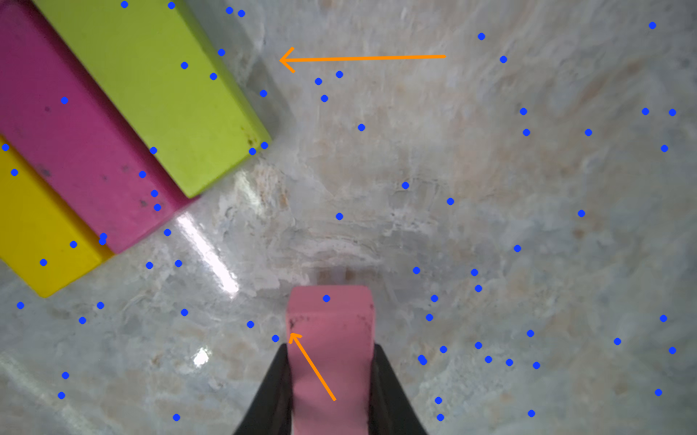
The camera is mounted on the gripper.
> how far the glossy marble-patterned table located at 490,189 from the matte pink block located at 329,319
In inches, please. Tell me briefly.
My estimate is 3.0 in.
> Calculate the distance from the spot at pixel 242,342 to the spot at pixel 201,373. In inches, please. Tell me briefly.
Estimated: 1.1 in.
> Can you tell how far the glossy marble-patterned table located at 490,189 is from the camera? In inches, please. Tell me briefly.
The depth is 3.7 in.
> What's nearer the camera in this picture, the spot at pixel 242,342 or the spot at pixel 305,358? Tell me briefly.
The closer one is the spot at pixel 305,358.
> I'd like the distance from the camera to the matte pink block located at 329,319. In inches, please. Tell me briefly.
The camera is 3.1 in from the matte pink block located at 329,319.
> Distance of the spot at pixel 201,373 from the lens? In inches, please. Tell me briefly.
It's roughly 4.6 in from the lens.
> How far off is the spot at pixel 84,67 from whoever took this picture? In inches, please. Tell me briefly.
Its depth is about 2.7 in.
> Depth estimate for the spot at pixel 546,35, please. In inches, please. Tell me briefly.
3.2 in, roughly.
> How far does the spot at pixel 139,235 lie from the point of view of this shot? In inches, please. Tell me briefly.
About 3.1 in from the camera.
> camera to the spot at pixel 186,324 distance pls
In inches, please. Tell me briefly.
Maybe 4.3 in.
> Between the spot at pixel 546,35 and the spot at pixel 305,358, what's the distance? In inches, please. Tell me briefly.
Roughly 5.1 in.
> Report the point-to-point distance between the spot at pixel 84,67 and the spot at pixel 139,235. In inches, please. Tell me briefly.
approx 1.8 in
